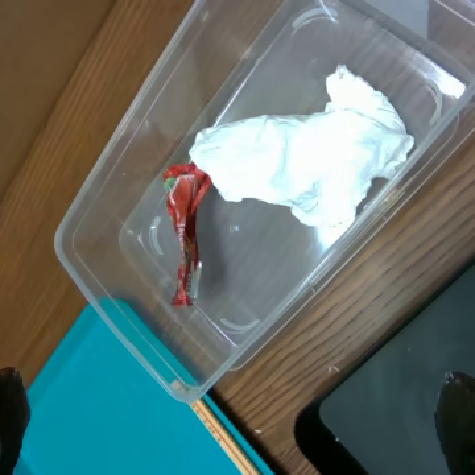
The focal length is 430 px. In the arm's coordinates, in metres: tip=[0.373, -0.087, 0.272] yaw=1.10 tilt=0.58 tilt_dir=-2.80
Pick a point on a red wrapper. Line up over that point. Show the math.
Red wrapper: at (188, 184)
Spot straight below the gripper: (379, 265)
Gap right in the image ≈ -0.167 m
Gap up in the image ≈ 0.070 m
Image right, in the arm's axes = (cos(yaw), sin(yaw)) = (cos(1.10), sin(1.10)) = (0.454, 0.891)
Image up, in the arm's axes = (-sin(yaw), cos(yaw)) = (-0.891, 0.454)
Move = gap right * image right + gap up * image up = -0.167 * (0.454, 0.891) + 0.070 * (-0.891, 0.454) = (-0.138, -0.117) m
Target = tip + move = (0.373, -0.087) + (-0.138, -0.117) = (0.235, -0.204) m
Length of the move = sqrt((-0.138)^2 + (-0.117)^2) = 0.181 m
Lined up to begin with (within 0.02 m)? 0.181 >= 0.02, so no
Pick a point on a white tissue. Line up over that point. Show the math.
White tissue: at (302, 162)
Spot straight below the gripper: (379, 265)
Gap right in the image ≈ -0.054 m
Gap up in the image ≈ 0.082 m
Image right, in the arm's axes = (cos(yaw), sin(yaw)) = (cos(1.10), sin(1.10)) = (0.454, 0.891)
Image up, in the arm's axes = (-sin(yaw), cos(yaw)) = (-0.891, 0.454)
Move = gap right * image right + gap up * image up = -0.054 * (0.454, 0.891) + 0.082 * (-0.891, 0.454) = (-0.098, -0.011) m
Target = tip + move = (0.373, -0.087) + (-0.098, -0.011) = (0.275, -0.098) m
Length of the move = sqrt((-0.098)^2 + (-0.011)^2) = 0.099 m
Lined up to begin with (within 0.02 m)? 0.099 >= 0.02, so no
